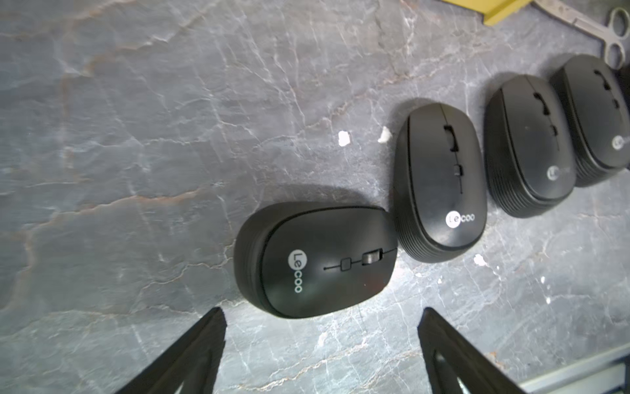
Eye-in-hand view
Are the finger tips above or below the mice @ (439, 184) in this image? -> Below
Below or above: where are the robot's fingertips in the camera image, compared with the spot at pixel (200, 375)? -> Above
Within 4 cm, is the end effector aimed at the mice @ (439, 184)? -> No
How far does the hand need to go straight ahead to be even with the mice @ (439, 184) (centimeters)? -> Around 5.6 cm
